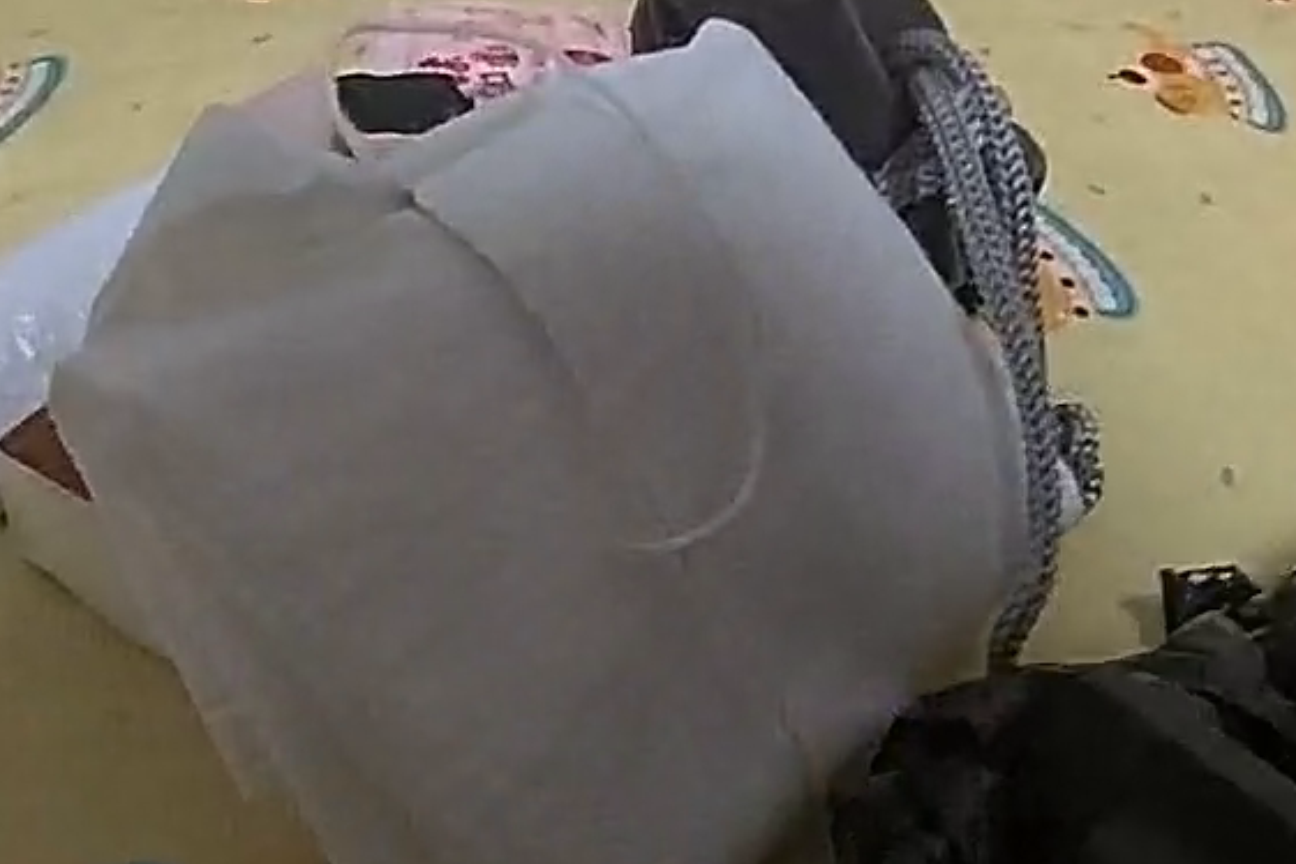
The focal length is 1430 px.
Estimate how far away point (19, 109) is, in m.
0.244
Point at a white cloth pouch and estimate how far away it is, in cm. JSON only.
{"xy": [560, 465], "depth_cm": 11.7}
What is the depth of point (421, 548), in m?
0.112
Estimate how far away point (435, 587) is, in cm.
11.2
